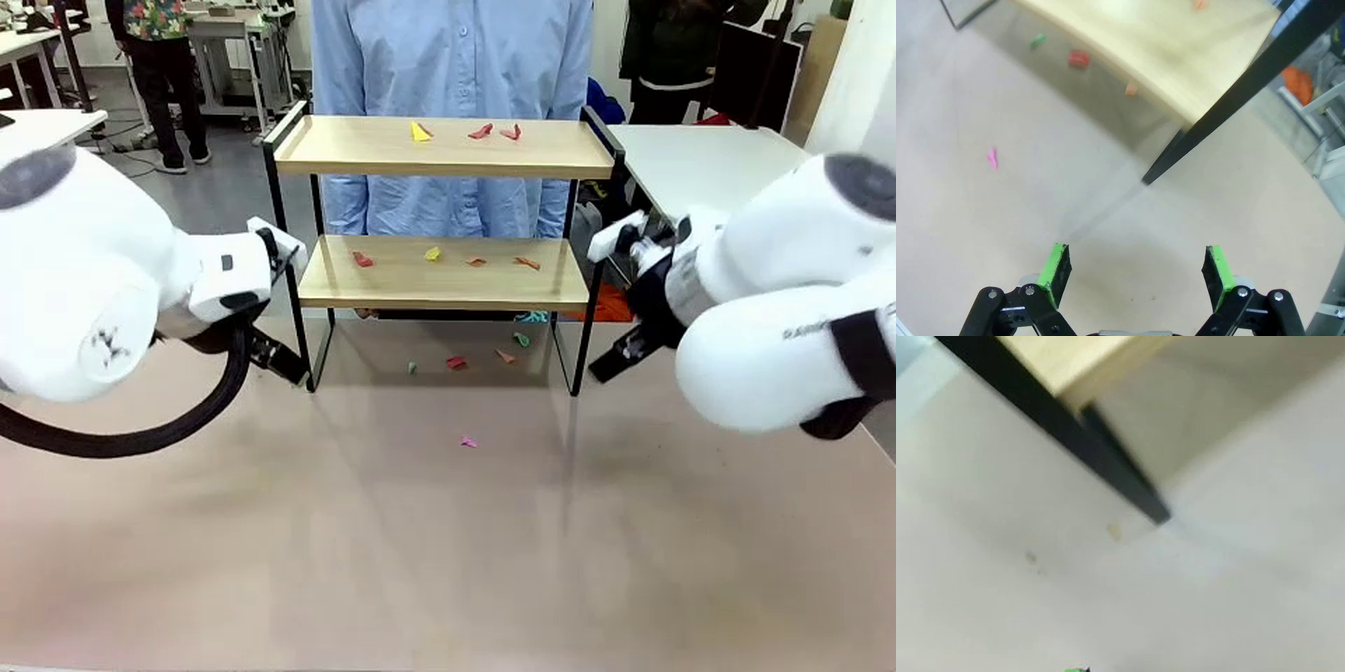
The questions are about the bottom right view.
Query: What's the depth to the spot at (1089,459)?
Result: Approximately 17.7 cm.
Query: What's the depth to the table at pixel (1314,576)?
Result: Approximately 25.5 cm.
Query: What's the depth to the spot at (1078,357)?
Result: Approximately 13.8 cm.
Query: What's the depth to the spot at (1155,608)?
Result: Approximately 27.9 cm.
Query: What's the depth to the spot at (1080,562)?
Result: Approximately 30.0 cm.
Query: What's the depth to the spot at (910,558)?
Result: Approximately 34.2 cm.
